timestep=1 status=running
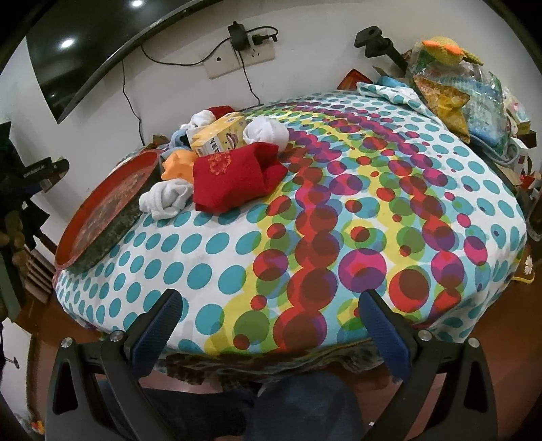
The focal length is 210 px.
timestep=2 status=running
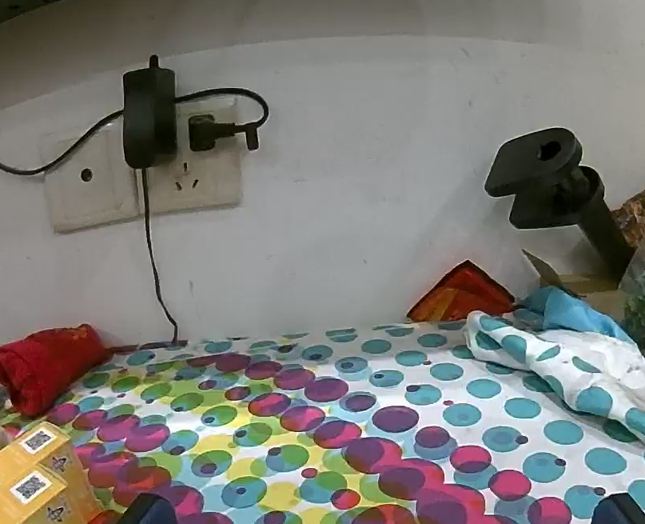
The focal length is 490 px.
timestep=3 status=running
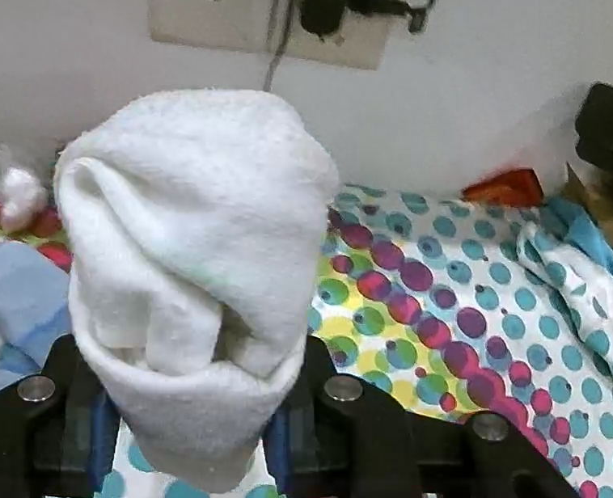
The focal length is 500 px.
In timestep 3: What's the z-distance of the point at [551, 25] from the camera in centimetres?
34.6
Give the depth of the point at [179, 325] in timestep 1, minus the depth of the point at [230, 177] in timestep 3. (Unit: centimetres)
6.6
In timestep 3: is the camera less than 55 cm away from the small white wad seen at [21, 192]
yes
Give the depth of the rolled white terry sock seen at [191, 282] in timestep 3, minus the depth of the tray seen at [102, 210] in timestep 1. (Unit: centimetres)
-29.5
